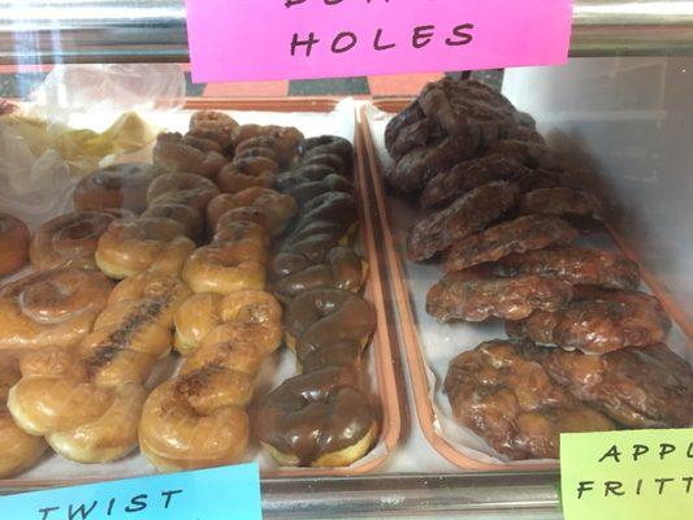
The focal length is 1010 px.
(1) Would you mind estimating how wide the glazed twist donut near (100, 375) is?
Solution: about 7.5 cm
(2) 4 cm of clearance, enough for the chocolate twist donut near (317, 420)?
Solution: no
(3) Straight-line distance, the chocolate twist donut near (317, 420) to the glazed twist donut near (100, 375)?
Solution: about 15.6 cm
